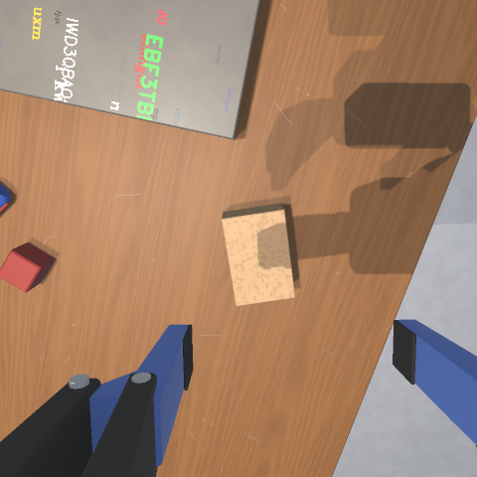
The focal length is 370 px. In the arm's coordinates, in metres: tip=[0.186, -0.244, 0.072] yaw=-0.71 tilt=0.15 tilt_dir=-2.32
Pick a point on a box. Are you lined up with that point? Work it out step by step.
Box: pixel (258, 254)
Where the gripper would land: (264, 237)
Offset right in the image ≈ -0.005 m
Offset up in the image ≈ -0.015 m
Image right, in the arm's axes = (cos(yaw), sin(yaw)) = (cos(-0.71), sin(-0.71)) = (0.758, -0.652)
Image up, in the arm's axes = (-sin(yaw), cos(yaw)) = (0.652, 0.758)
Move = offset right * image right + offset up * image up = -0.005 * (0.758, -0.652) + (-0.015) * (0.652, 0.758) = (-0.014, -0.008) m
Target = tip + move = (0.186, -0.244) + (-0.014, -0.008) = (0.172, -0.252) m
Distance to move = sqrt((-0.014)^2 + (-0.008)^2) = 0.016 m
Lined up (within 0.02 m)? 0.016 < 0.02, so yes
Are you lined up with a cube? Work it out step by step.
Cube: pixel (26, 266)
Where the gripper would land: (264, 237)
Offset right in the image ≈ -0.202 m
Offset up in the image ≈ -0.024 m
Image right, in the arm's axes = (cos(yaw), sin(yaw)) = (cos(-0.71), sin(-0.71)) = (0.758, -0.652)
Image up, in the arm's axes = (-sin(yaw), cos(yaw)) = (0.652, 0.758)
Move = offset right * image right + offset up * image up = -0.202 * (0.758, -0.652) + (-0.024) * (0.652, 0.758) = (-0.169, 0.114) m
Target = tip + move = (0.186, -0.244) + (-0.169, 0.114) = (0.017, -0.130) m
Distance to move = sqrt((-0.169)^2 + 0.114^2) = 0.204 m
Lined up (within 0.02 m)? 0.204 >= 0.02, so no
